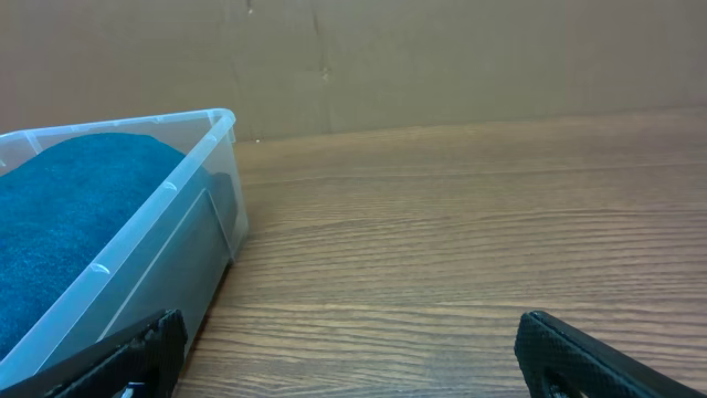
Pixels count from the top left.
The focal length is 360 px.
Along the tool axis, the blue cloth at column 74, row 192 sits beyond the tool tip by 169 millimetres.
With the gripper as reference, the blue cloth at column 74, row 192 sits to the left.
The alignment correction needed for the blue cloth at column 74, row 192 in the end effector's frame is 207 millimetres to the left and 36 millimetres down.
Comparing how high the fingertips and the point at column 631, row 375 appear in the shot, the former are higher.
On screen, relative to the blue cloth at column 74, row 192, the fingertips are lower.
